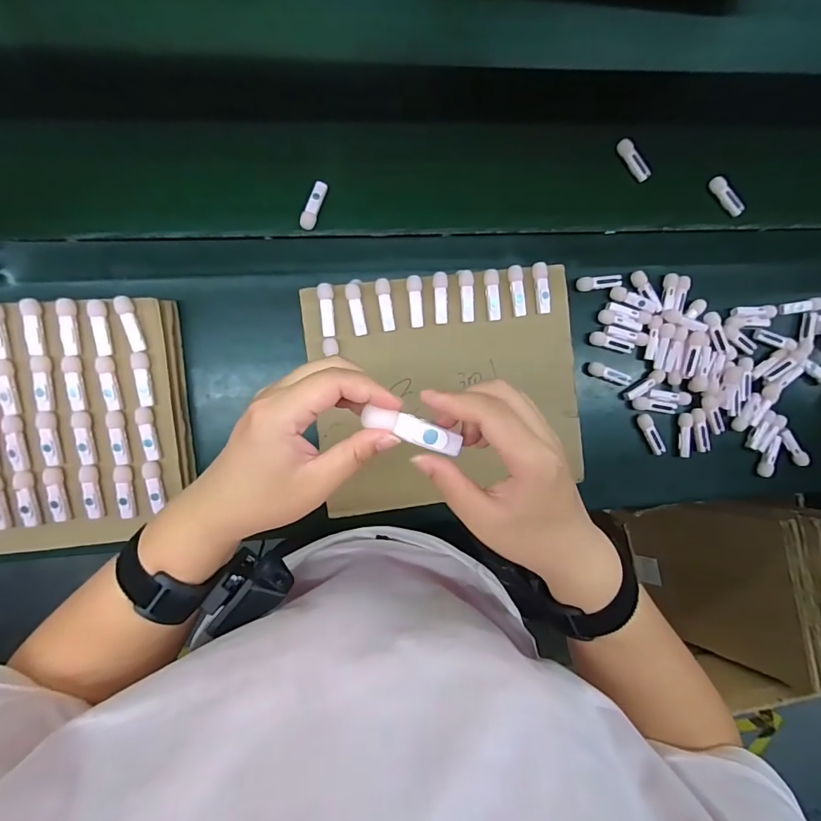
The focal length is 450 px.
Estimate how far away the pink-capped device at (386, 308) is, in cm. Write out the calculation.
Opposite edges: (381, 278), (388, 331)
Real span ≈ 6.9 cm
Apparent span = √((388 - 381)² + (331 - 278)²) = 53 px
Depth = focal length · real span / apparent span = 450 · 6.9 / 53 = 58.6 cm
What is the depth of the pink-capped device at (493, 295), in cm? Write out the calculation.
Opposite edges: (490, 269), (494, 321)
Real span ≈ 6.8 cm
Apparent span = √((494 - 490)² + (321 - 269)²) = 52 px
Depth = focal length · real span / apparent span = 450 · 6.8 / 52 = 58.8 cm
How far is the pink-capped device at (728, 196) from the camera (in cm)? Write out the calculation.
Opposite edges: (712, 177), (739, 215)
Real span ≈ 7.1 cm
Apparent span = √((739 - 712)² + (215 - 177)²) = 47 px
Depth = focal length · real span / apparent span = 450 · 7.1 / 47 = 68.0 cm
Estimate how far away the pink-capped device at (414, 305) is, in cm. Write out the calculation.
Opposite edges: (413, 275), (419, 328)
Real span ≈ 6.8 cm
Apparent span = √((419 - 413)² + (328 - 275)²) = 53 px
Depth = focal length · real span / apparent span = 450 · 6.8 / 53 = 57.7 cm
